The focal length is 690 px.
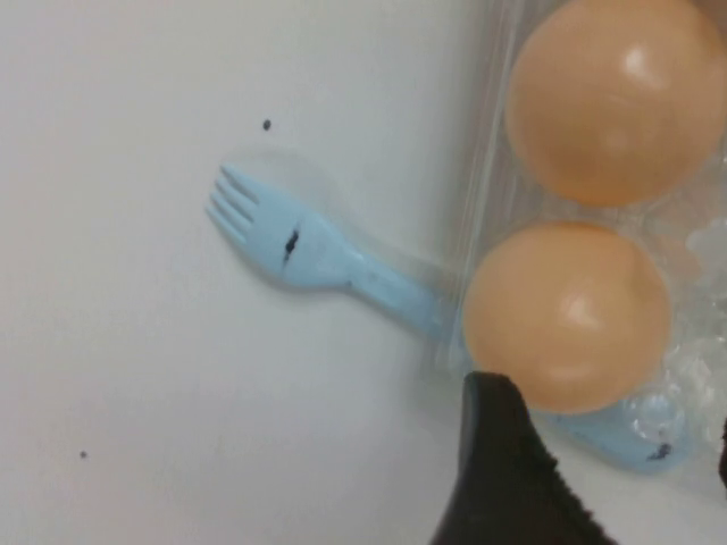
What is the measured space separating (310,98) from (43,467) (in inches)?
7.62

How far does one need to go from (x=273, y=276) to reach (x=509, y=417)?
5.43 inches

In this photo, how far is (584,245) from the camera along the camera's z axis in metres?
0.141

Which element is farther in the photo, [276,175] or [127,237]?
[127,237]

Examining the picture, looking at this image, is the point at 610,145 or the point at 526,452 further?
the point at 610,145

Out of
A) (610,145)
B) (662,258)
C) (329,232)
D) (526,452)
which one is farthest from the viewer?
(329,232)

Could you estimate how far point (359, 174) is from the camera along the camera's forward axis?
20.4cm

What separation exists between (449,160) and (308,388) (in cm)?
8.9

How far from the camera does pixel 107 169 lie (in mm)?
240

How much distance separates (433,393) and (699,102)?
0.386 ft

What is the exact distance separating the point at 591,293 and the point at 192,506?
18.5 cm

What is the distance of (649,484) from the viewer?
19.8 cm

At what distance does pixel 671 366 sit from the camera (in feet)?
0.591

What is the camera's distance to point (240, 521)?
0.835 feet

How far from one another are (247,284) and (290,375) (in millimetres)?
33

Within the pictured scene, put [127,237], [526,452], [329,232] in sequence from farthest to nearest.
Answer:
[127,237] → [329,232] → [526,452]

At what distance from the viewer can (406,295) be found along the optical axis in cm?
20.0

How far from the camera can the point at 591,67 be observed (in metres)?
0.128

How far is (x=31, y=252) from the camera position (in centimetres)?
26.4

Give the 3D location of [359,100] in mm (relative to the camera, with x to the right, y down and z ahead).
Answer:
(-2, -51, 199)

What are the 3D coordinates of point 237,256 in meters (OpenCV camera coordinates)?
(-0.042, -0.007, 0.226)

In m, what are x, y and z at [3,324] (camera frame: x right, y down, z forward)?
(-0.145, 0.018, 0.279)
